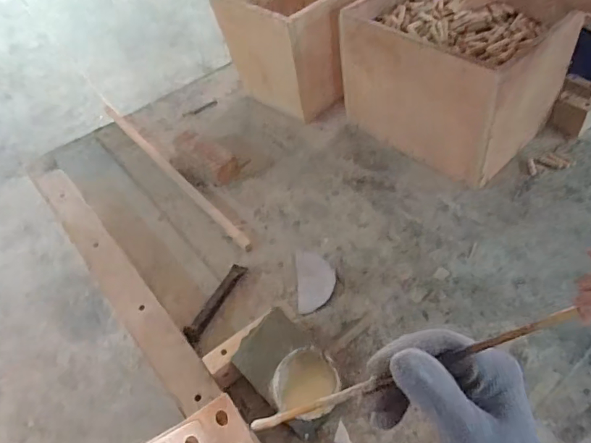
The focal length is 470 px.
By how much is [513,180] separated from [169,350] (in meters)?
0.651

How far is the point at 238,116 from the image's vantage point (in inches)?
42.25

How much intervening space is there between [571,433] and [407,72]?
114.5cm

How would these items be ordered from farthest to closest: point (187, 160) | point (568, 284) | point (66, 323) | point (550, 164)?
point (66, 323) → point (187, 160) → point (550, 164) → point (568, 284)

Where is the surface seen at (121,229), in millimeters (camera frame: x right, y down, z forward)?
(-306, 14, 852)

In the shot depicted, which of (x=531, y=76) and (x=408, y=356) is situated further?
(x=531, y=76)

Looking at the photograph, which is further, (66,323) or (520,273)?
(66,323)

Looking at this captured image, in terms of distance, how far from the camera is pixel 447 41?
0.837 meters

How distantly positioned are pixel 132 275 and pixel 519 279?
2.004 ft

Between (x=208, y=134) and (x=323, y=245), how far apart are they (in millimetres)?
417

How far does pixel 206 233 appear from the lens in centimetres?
84.1

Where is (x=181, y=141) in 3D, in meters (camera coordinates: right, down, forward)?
(-0.231, -0.163, 0.978)

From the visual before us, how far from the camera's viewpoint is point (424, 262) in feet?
2.404

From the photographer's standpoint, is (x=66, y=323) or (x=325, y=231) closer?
(x=325, y=231)

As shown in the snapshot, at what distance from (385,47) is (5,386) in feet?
5.347

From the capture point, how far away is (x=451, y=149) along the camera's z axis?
819 mm

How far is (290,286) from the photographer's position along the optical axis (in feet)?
2.426

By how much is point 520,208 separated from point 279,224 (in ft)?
1.384

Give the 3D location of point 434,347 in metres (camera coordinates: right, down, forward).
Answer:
(0.076, 0.069, 0.245)

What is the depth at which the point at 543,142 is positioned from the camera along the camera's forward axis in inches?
34.68

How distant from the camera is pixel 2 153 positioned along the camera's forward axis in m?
2.499

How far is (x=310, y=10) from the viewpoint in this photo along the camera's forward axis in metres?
0.863

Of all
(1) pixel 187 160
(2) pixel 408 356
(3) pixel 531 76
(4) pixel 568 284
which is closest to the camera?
(2) pixel 408 356
